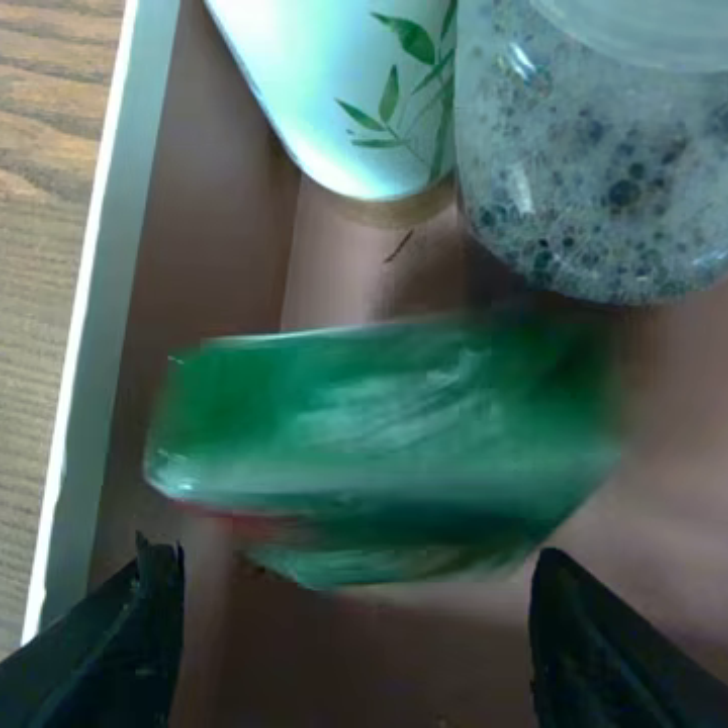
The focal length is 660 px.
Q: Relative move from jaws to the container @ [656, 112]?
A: 1.2 inches right / 2.6 inches up / 0.1 inches back.
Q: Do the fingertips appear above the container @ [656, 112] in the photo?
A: No.
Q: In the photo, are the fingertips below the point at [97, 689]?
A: No.
